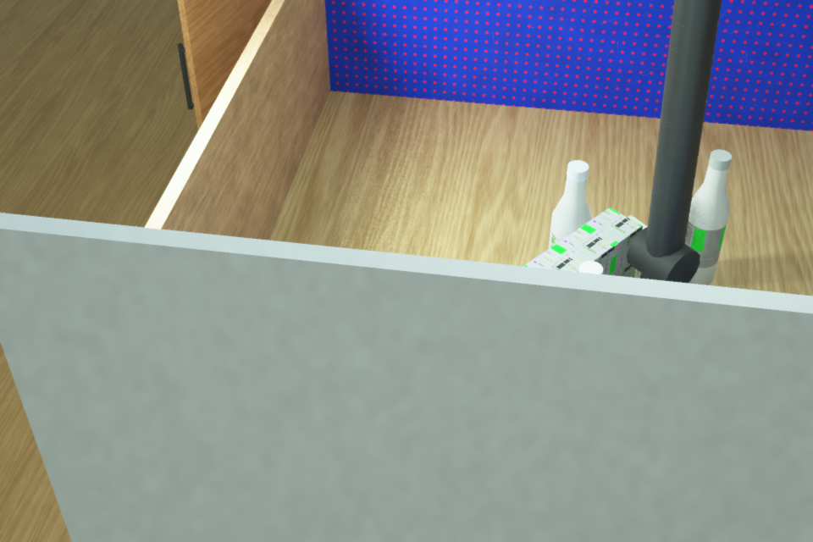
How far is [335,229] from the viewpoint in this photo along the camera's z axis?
5.956ft

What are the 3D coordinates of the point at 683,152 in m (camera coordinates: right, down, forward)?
(0.337, -0.144, 1.308)

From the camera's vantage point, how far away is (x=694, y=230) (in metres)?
1.637

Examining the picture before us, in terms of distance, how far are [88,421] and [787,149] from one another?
1.431 meters

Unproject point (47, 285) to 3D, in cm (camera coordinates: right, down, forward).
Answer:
(-30.7, 1.3, 92.1)

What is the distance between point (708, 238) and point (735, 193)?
28.9cm

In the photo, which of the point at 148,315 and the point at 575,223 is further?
the point at 575,223

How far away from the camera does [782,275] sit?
171.8 cm

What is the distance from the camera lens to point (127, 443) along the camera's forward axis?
1.048 meters

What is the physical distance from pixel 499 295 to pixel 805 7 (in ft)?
4.248

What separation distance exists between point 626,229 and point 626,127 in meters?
0.583

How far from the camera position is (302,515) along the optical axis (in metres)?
1.077

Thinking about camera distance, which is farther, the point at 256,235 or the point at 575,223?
the point at 256,235

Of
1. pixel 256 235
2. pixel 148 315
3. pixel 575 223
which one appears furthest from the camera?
pixel 256 235

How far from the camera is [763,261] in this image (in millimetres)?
1745

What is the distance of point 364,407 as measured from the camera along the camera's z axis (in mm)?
955

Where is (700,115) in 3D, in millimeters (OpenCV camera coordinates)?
(350, -185, 1279)

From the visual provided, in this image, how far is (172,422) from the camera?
3.329 ft

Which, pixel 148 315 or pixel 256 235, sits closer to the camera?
pixel 148 315

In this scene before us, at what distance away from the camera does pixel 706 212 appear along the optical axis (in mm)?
1607

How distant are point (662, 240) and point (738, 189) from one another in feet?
1.812

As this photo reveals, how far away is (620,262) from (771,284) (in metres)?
0.332

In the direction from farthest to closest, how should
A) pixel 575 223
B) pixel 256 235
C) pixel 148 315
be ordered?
pixel 256 235 → pixel 575 223 → pixel 148 315
